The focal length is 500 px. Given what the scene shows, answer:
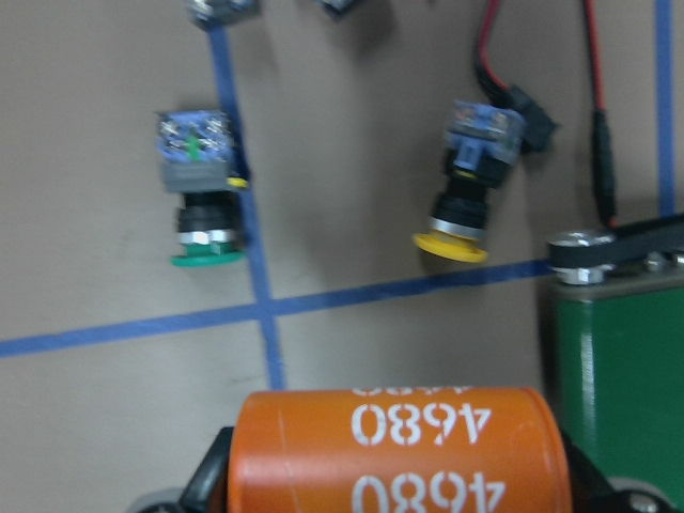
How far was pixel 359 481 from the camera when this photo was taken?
0.11 metres

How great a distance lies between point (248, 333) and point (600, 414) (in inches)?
7.34

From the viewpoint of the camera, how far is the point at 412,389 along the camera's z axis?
134 mm

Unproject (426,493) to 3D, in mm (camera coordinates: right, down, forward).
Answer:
(18, 51, 108)

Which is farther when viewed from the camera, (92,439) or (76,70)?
(92,439)

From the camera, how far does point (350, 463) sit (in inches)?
4.48

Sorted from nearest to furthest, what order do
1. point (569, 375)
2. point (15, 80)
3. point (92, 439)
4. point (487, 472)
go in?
point (487, 472)
point (569, 375)
point (15, 80)
point (92, 439)

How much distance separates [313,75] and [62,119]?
13.5cm

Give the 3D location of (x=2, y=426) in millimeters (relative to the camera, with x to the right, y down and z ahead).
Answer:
(-201, 99, 290)

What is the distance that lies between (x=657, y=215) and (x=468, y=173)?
130mm

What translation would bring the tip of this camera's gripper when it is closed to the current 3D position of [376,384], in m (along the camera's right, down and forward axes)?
(0.007, 0.018, 0.137)

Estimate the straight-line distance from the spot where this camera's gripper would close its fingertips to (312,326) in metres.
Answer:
0.13

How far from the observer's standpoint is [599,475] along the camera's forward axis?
11.0 centimetres

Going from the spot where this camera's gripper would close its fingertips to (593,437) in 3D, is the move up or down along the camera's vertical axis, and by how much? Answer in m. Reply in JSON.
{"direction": "down", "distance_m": 0.027}

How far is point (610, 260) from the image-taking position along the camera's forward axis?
0.711ft

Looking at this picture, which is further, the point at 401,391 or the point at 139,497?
the point at 139,497

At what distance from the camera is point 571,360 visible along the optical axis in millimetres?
229

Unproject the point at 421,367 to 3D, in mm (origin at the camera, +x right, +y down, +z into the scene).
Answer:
(46, 65, 297)

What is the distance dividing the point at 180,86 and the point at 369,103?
0.10m

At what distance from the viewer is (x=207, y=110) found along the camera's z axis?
247mm

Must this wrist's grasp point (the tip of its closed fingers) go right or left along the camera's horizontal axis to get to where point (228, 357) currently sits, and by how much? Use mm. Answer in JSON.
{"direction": "left", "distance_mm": 81}

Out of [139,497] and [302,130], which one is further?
[139,497]

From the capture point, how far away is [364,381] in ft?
0.97

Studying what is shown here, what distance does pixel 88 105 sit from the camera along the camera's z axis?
0.26 meters

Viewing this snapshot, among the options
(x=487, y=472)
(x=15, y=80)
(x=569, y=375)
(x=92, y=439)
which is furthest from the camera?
(x=92, y=439)

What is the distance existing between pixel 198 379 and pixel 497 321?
0.591 feet
